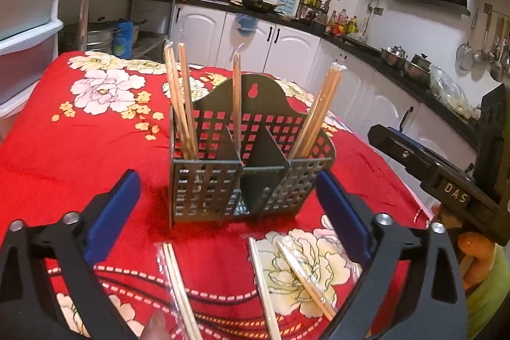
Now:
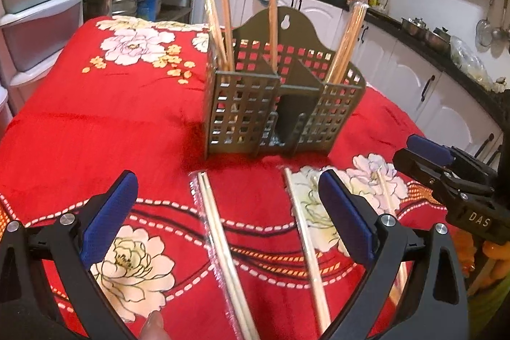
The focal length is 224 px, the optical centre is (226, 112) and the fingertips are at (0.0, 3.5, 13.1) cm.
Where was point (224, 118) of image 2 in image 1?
[186, 197]
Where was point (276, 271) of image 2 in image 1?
[238, 334]
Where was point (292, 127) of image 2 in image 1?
[257, 197]
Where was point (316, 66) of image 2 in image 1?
[285, 132]
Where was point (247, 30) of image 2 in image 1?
[211, 101]
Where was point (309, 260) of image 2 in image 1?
[270, 322]
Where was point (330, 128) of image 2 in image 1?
[297, 194]
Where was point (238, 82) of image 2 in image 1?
[199, 168]
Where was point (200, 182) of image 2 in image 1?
[165, 253]
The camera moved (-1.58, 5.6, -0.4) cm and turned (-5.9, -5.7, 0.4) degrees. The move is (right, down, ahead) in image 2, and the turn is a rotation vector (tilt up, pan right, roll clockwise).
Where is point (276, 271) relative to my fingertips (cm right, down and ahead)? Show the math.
In image 1: (238, 334)
Lens distortion: too large to triangulate
Depth ≈ 14.8 cm
Right of the camera ≈ 4.2 cm
Down from the camera ≈ 13.3 cm
Offset = (right, down, depth) − fingertips = (4.2, 13.3, 14.8) − (0.0, 3.5, 13.1) = (4.2, 9.8, 1.7) cm
Between the fingers? no
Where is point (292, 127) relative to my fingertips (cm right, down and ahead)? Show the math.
In image 1: (257, 197)
Lens distortion: too large to triangulate
Depth ≈ 24.8 cm
Right of the camera ≈ 7.5 cm
Down from the camera ≈ 1.7 cm
Offset = (right, down, depth) − fingertips = (7.5, 1.7, 24.8) − (0.0, 3.5, 13.1) = (7.5, -1.8, 11.7) cm
Between the fingers? no
